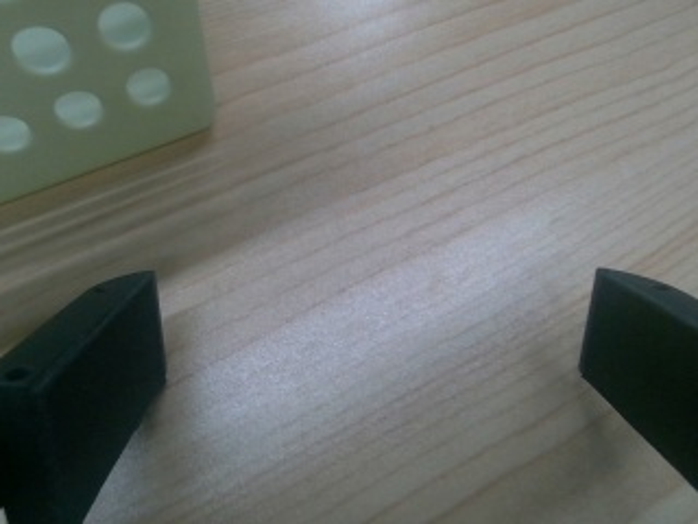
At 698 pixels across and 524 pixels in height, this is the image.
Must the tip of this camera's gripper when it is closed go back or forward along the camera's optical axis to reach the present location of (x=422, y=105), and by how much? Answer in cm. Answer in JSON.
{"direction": "forward", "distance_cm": 2.0}

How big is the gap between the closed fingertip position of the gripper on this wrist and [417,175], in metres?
0.035

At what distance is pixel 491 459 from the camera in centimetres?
9.8

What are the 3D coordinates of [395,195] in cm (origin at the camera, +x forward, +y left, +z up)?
(12.1, -1.2, 1.7)

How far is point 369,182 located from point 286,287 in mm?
35

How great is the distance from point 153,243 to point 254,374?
4.0 cm

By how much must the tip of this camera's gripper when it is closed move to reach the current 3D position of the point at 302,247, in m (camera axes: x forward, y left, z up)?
(0.000, 0.015, 0.011)

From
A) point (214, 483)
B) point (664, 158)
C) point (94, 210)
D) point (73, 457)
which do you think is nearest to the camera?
point (73, 457)

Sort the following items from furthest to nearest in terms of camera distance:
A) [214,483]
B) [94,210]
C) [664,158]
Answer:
1. [664,158]
2. [94,210]
3. [214,483]

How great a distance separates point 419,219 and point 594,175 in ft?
0.165

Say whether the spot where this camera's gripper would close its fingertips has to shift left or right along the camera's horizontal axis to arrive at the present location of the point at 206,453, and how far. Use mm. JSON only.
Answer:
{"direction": "left", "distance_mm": 32}

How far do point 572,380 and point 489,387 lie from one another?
0.061 ft

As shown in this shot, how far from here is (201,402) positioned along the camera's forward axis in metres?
0.098

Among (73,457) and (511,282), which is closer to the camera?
(73,457)

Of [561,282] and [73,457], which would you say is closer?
[73,457]

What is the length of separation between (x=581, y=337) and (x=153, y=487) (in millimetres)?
97

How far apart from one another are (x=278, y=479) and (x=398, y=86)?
0.351 ft

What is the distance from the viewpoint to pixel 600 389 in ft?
0.314

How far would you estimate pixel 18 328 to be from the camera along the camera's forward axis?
0.100 metres

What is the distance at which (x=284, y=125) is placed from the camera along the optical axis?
128 mm

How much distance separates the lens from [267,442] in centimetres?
9.6

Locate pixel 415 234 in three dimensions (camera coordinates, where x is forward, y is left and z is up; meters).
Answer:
(0.117, -0.016, 0.007)

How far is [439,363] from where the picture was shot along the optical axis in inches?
4.14

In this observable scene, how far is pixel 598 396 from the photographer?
106mm

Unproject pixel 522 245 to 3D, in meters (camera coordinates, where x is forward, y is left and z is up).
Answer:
(0.119, -0.042, 0.004)

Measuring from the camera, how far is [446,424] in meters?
0.100

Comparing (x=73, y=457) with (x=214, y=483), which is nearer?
(x=73, y=457)
